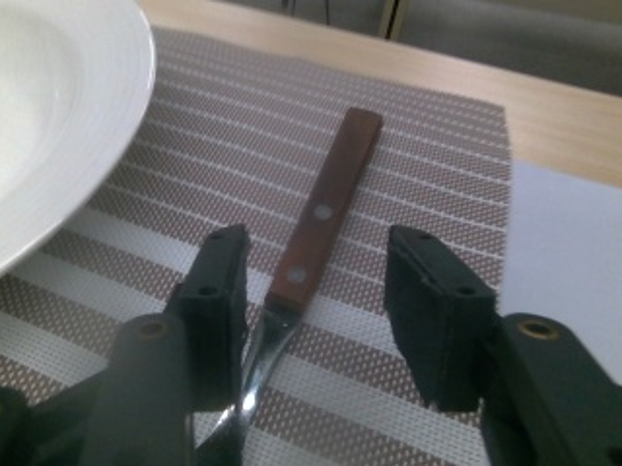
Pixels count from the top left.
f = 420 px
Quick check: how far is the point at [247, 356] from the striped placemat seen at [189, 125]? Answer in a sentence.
A straight line from the point at [247, 356] to the striped placemat seen at [189, 125] would be 10.6cm long.
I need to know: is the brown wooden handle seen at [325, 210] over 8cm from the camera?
yes
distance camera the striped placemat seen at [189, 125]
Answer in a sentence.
The depth at the striped placemat seen at [189, 125] is 18.0cm.
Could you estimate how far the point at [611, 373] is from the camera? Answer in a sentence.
From where the picture was taken, the point at [611, 373] is about 13.1cm away.
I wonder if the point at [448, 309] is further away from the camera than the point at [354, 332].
no
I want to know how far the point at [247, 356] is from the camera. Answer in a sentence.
The point at [247, 356] sits 12.5cm from the camera.
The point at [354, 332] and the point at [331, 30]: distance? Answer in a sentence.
The real-world distance between the point at [354, 332] and the point at [331, 30] is approximately 21.8cm.
